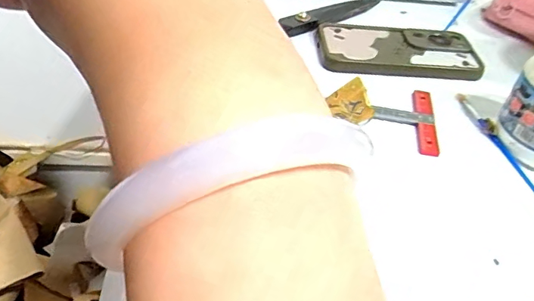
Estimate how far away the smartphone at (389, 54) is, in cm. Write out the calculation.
Edge pixels: (316, 47), (479, 58)
Physical size across the line of sight ≈ 16.9 cm
Size in pixels = √((479 − 316)² + (58 − 47)²) = 163 px
Focal length ≈ 480 px
Distance from the camera = focal length × physical size / size in pixels = 480 × 16.9 / 163 = 49.8 cm
